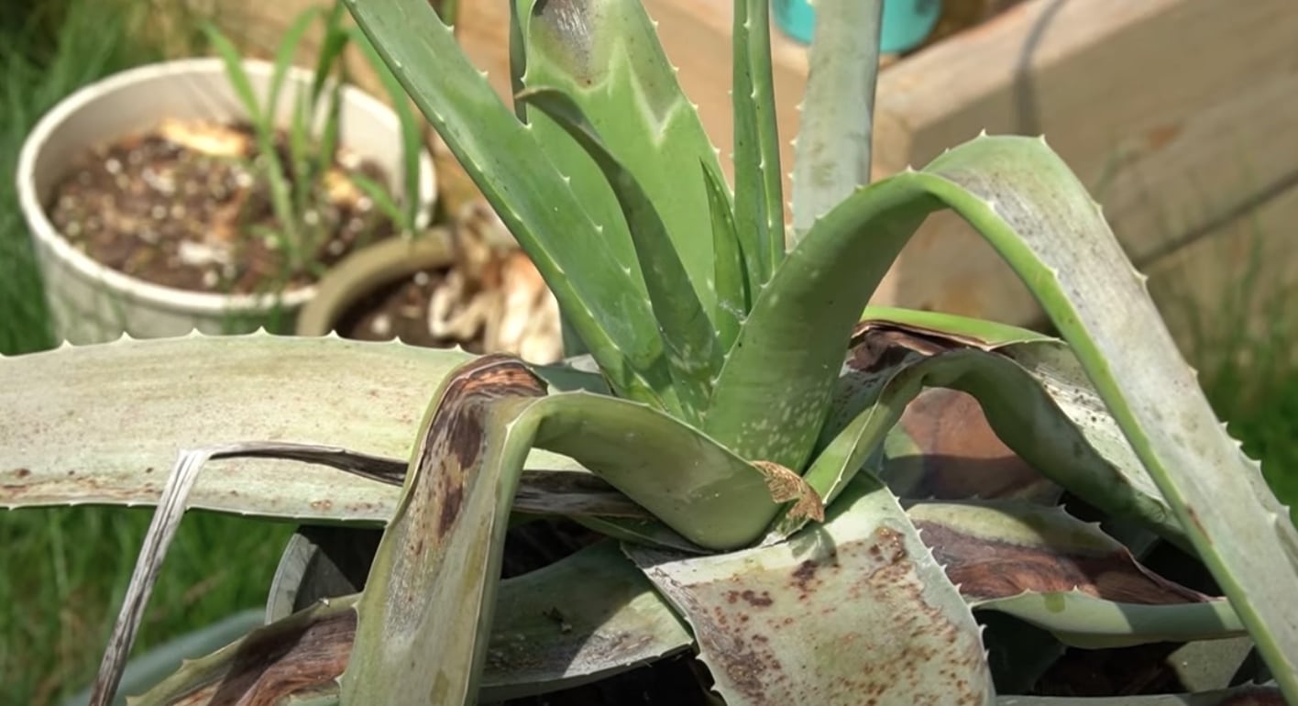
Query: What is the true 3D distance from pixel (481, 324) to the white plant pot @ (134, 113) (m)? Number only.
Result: 0.30
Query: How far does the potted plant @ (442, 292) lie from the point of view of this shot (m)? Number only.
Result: 1.45
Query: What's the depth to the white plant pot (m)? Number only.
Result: 1.54
